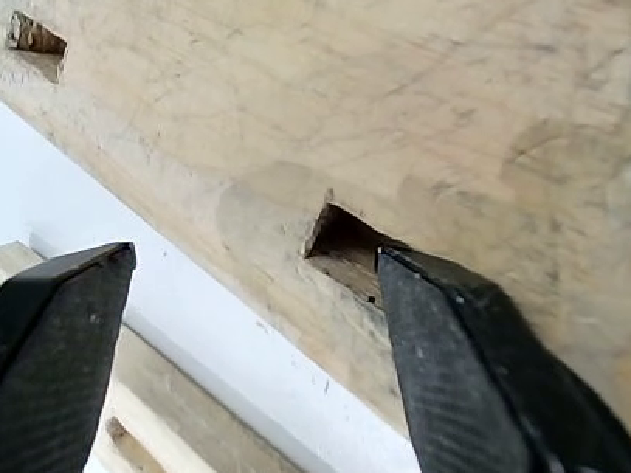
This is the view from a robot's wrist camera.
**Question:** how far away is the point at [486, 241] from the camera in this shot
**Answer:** ~8.8 centimeters

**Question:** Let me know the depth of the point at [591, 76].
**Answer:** ~7.9 centimeters

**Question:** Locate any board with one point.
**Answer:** [391, 25]

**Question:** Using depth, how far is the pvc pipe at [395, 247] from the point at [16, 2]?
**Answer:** Can't see any pvc pipe

